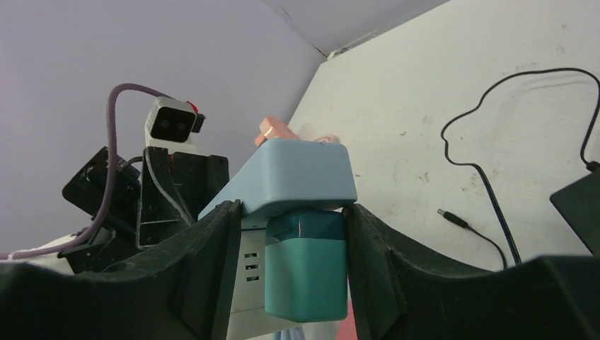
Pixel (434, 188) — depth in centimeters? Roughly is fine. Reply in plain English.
Close to 35cm.

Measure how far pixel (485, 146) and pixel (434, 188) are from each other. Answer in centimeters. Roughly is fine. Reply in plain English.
Around 7cm, point to point.

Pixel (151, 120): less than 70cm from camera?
Yes

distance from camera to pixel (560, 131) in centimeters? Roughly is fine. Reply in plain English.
Roughly 27cm.

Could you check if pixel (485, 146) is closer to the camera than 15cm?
No

